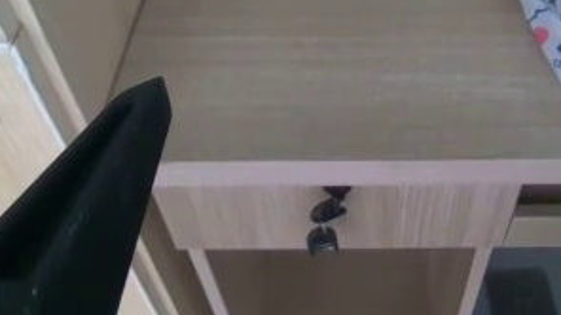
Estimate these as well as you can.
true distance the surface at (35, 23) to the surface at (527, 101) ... 344 millimetres.
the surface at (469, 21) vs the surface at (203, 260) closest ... The surface at (469, 21).
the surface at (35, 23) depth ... 388 millimetres.
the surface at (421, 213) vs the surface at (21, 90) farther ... The surface at (421, 213).
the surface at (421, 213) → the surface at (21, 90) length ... 306 millimetres.
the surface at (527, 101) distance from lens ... 456 millimetres.
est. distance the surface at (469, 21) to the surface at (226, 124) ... 225 millimetres.
